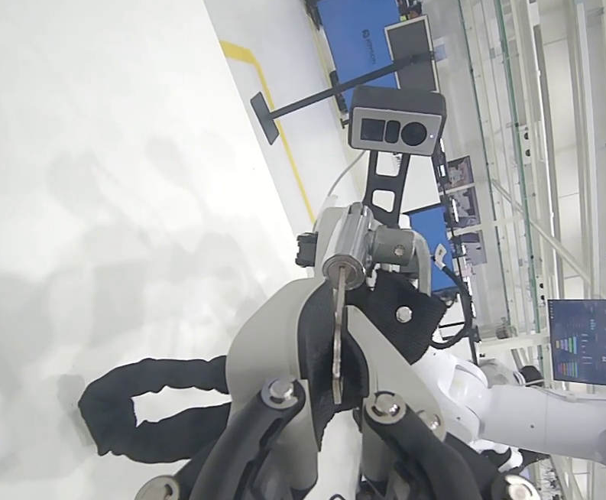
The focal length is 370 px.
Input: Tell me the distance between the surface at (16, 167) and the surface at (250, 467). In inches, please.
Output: 11.2 inches
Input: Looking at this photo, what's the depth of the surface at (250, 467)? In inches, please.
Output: 2.8 inches
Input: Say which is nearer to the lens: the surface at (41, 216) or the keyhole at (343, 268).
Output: The keyhole at (343, 268)
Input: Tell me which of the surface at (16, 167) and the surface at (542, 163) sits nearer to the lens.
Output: The surface at (16, 167)
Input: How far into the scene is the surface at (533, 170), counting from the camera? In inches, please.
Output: 182.3 inches
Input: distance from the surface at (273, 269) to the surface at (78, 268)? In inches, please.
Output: 12.1 inches
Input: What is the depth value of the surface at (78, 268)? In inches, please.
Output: 11.2 inches
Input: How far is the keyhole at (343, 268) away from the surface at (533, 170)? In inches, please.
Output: 214.8 inches
